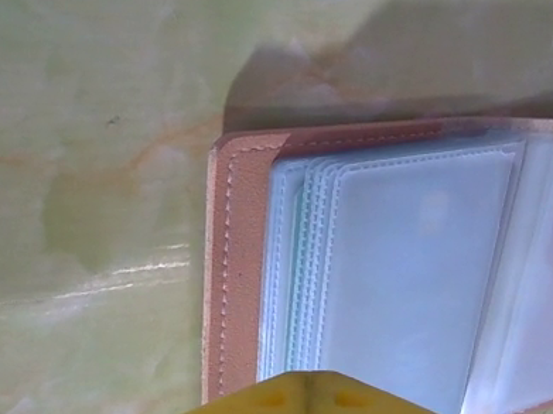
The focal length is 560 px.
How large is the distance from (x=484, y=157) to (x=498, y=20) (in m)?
0.03

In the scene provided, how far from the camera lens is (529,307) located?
0.536 ft

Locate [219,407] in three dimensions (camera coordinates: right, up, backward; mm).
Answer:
(-8, -28, -78)

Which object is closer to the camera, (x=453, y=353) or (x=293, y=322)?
(x=293, y=322)

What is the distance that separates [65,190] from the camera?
0.10 m

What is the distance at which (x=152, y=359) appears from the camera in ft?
0.40

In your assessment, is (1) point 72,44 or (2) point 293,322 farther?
(2) point 293,322

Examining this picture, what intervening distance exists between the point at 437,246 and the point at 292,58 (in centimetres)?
5.6

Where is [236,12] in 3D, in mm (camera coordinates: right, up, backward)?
(-7, 35, -100)

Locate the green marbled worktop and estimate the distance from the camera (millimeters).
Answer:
(36, 67), 88 millimeters

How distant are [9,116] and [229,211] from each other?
42 mm

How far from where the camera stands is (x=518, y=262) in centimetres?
15.3

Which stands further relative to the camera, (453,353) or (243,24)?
(453,353)

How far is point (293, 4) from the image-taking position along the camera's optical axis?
0.342 feet

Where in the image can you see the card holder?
(444, 264)

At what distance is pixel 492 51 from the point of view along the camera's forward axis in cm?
13.3

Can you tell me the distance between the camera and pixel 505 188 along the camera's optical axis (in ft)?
0.44

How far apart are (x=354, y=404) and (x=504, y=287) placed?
0.09 m

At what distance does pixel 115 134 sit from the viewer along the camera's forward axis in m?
0.10
